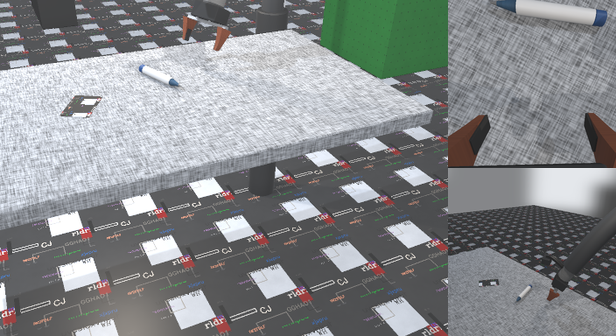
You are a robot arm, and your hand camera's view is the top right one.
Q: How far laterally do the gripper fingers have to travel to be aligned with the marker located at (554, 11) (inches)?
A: From here, 0.7 inches to the right.
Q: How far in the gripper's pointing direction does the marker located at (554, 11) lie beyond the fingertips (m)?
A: It's 0.077 meters.
